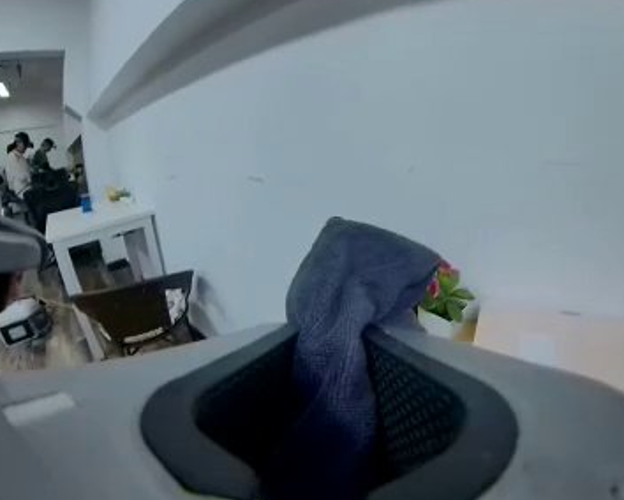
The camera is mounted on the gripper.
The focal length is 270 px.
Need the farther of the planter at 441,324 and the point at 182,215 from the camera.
The point at 182,215 is further away.
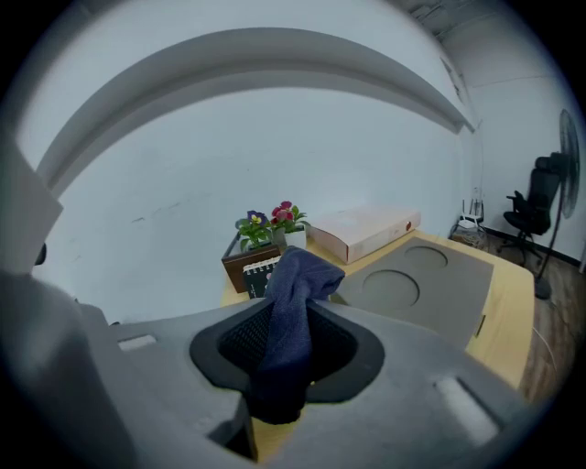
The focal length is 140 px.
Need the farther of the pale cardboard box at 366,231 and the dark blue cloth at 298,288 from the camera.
The pale cardboard box is further away.
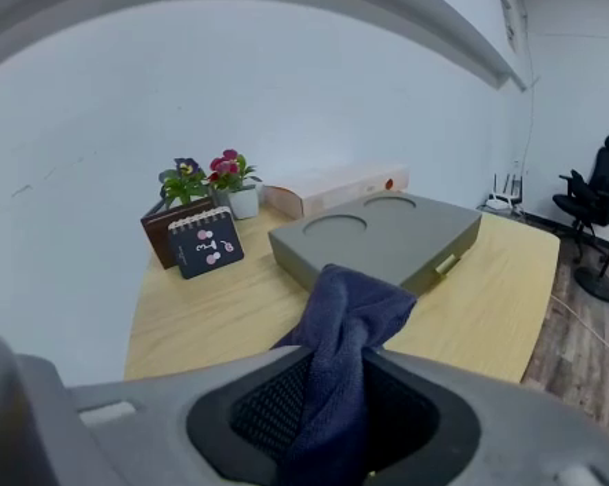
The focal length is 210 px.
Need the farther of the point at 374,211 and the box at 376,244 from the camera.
The point at 374,211 is further away.
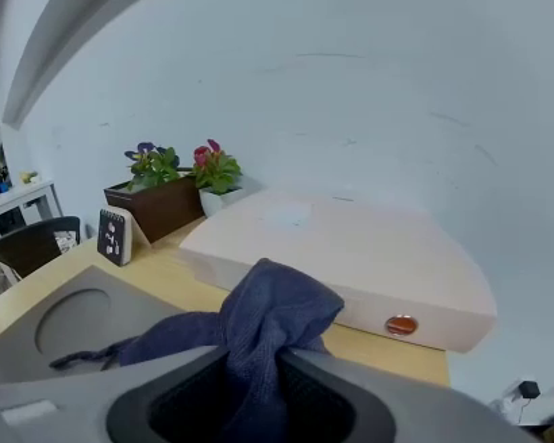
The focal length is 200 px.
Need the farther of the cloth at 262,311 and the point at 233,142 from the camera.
The point at 233,142 is further away.
